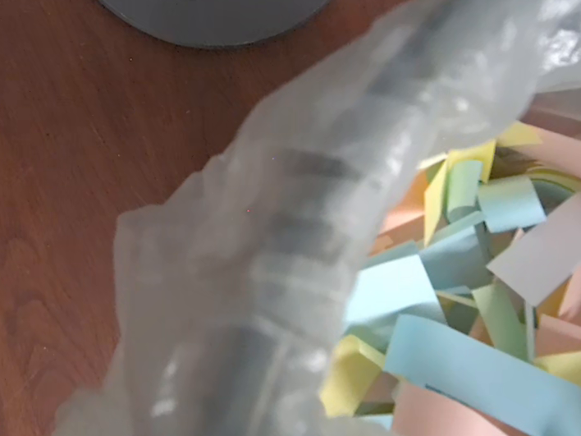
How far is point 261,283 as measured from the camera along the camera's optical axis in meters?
0.063

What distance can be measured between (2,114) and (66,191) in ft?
0.174

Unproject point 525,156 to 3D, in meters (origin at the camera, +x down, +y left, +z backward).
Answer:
(-0.023, -0.086, -0.216)

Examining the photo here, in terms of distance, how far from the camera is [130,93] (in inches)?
11.84

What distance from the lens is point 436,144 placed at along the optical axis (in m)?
0.070

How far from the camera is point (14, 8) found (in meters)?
0.283

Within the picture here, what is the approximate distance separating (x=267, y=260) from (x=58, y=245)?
263 millimetres

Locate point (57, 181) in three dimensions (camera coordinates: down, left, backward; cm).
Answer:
(-1.9, 12.9, -29.3)

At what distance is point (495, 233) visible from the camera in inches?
8.55

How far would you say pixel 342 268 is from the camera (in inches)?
2.56

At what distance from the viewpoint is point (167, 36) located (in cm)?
29.9

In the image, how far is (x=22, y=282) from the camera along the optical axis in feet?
0.953

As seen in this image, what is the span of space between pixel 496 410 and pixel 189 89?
213 millimetres

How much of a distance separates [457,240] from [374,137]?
15.7cm

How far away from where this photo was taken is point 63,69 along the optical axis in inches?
11.46

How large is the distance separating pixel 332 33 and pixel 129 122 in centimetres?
13.2

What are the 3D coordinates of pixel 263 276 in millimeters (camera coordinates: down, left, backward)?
(6, 3, -63)
